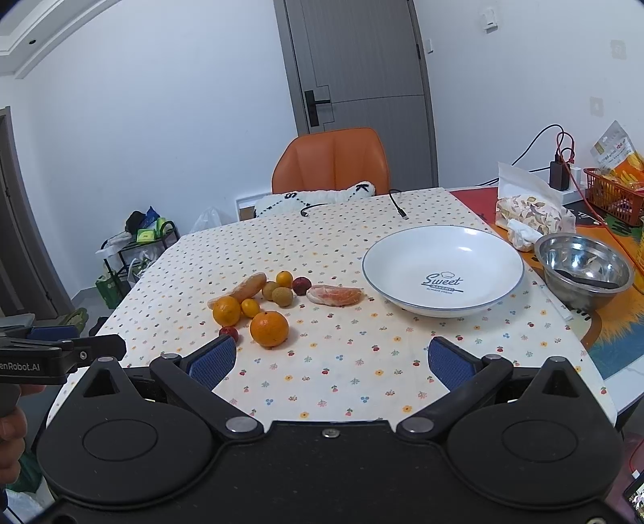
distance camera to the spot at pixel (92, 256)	1.99 m.
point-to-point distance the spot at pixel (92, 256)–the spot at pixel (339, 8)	2.68 m.
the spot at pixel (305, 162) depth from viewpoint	1.14 m.
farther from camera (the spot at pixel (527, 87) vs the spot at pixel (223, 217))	The spot at pixel (223, 217).
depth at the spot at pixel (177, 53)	1.40 m.
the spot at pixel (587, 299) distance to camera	0.24 m.
